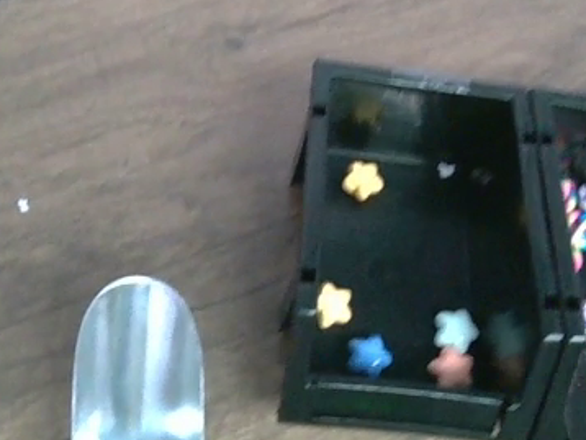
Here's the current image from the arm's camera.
Question: Which way should I jog the tool to line it up with the black plastic bin @ [450, 237], left or right? Reply in plain English.
Answer: Right, I think.

Question: Does the end effector need a leftward or rightward shift to align with the silvery metal scoop? Reply in plain English.
Answer: It's left for the silvery metal scoop.

Question: Measured only along the gripper's pointing direction, how far away from the fingertips is the silvery metal scoop? Reply in plain English.
Answer: 0.147 m ahead.

